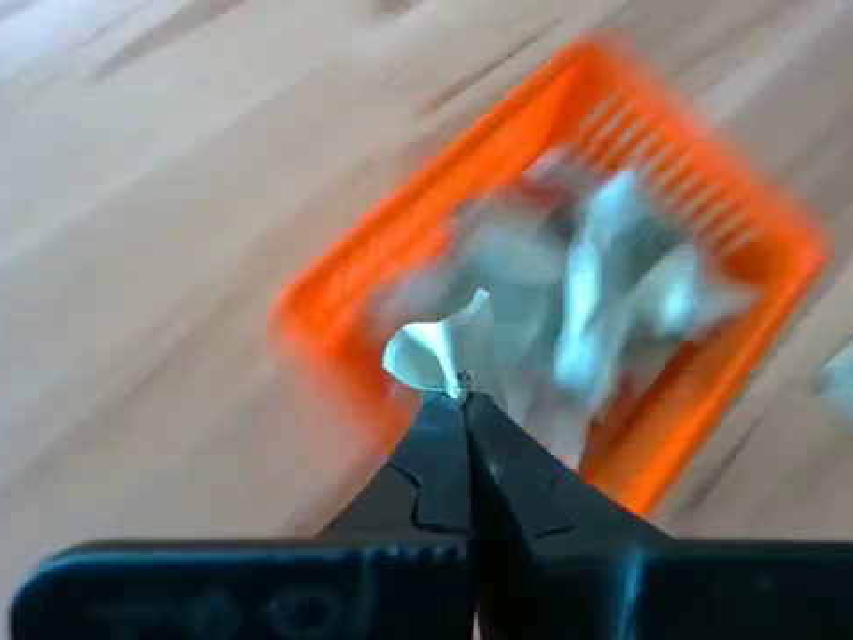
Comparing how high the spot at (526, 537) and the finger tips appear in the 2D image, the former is lower.
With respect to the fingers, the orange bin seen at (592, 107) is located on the right.
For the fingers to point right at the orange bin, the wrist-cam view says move up.
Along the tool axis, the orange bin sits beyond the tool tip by 139mm.
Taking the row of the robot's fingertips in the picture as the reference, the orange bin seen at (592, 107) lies above it.
